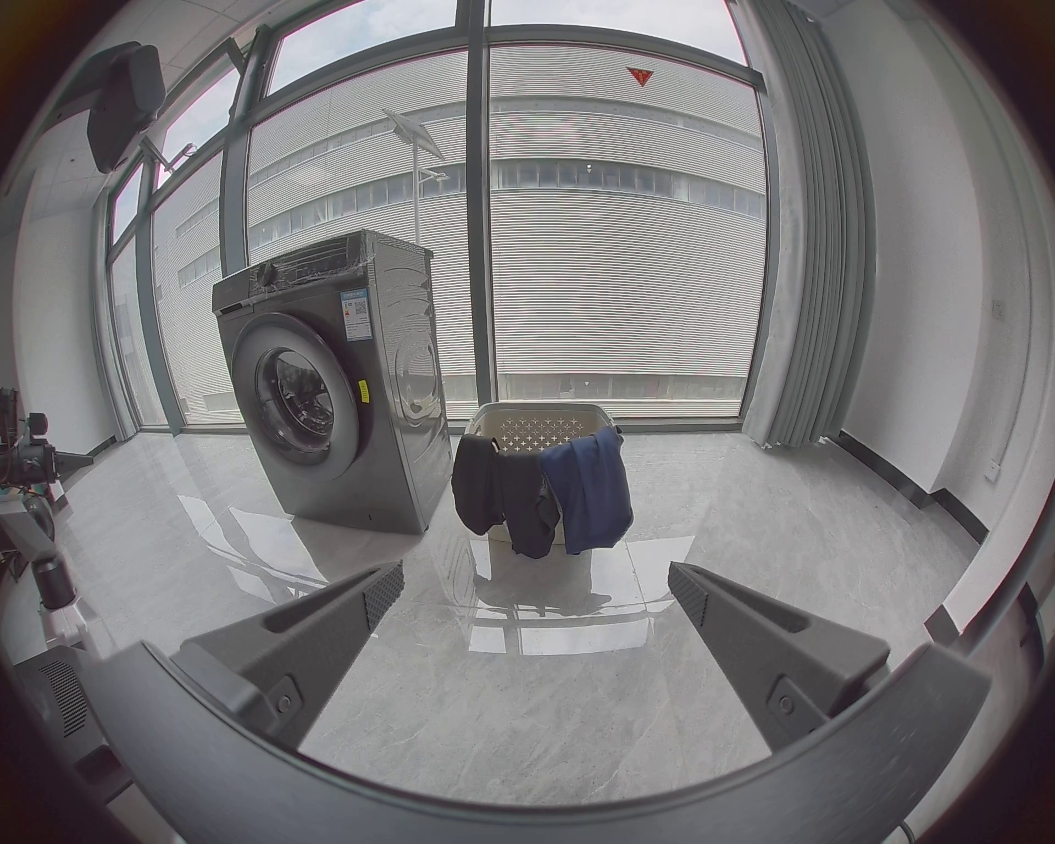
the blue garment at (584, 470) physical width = 0.167 metres
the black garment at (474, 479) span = 0.247 metres
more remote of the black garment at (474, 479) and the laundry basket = the laundry basket
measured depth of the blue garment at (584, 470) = 0.624 metres
